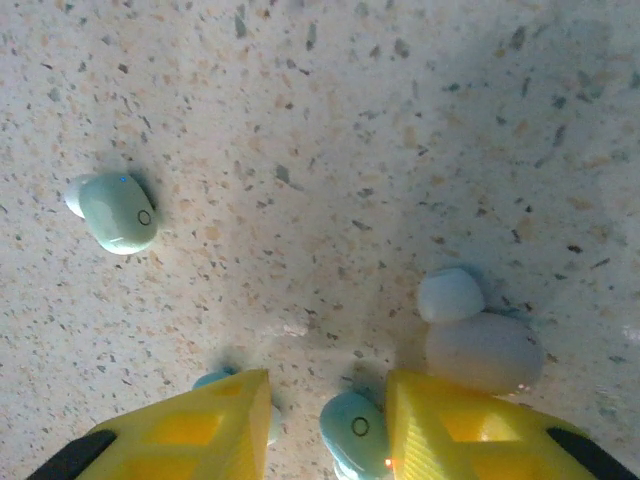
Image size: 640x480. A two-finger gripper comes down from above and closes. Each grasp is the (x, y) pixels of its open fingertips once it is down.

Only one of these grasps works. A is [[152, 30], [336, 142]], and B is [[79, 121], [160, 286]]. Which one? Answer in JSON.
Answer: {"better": "B", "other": "misses"}

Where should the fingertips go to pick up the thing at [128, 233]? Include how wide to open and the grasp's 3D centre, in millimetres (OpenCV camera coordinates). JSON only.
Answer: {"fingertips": [[111, 255], [139, 135]], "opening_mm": 39, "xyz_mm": [-53, -12, 104]}

